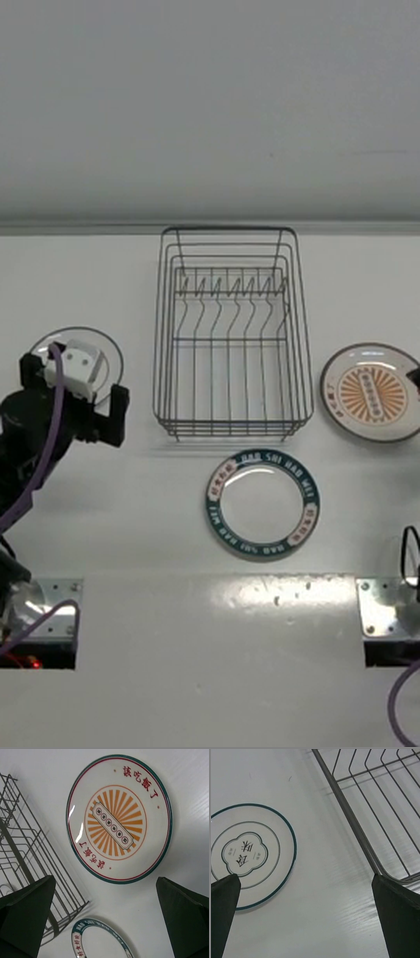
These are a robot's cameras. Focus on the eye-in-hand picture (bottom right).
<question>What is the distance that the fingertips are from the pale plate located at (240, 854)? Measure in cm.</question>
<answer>24.2</answer>
